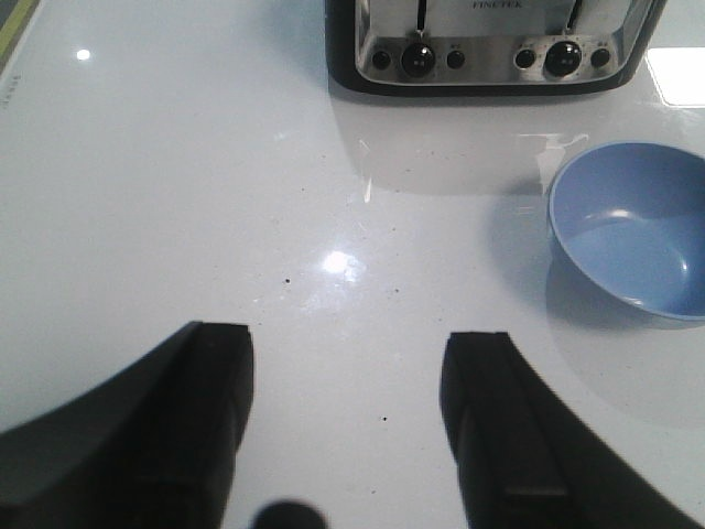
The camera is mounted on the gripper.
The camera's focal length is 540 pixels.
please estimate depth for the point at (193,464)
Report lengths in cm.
Somewhere near 7.9 centimetres.
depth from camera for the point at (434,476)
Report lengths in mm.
The camera is 312 millimetres from the point at (434,476).
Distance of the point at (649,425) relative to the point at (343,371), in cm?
Around 18.6 centimetres, point to point.
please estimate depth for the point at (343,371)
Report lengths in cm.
About 34.7 centimetres.
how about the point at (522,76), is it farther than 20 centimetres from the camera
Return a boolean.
true
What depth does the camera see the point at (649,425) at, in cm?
Roughly 32.4 centimetres from the viewpoint.
